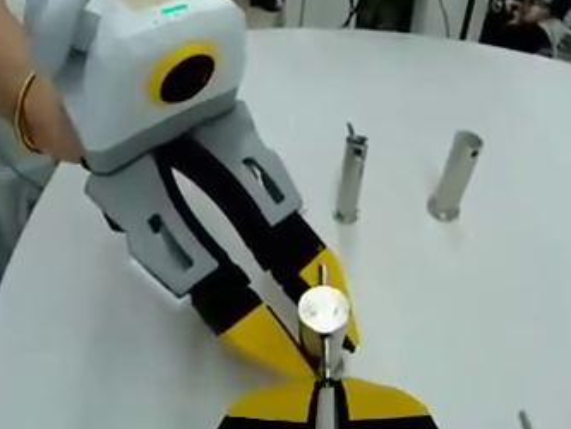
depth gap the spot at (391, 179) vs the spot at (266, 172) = 0.11 m
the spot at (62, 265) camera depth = 0.22 m
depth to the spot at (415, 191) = 0.26 m
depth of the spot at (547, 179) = 0.28 m
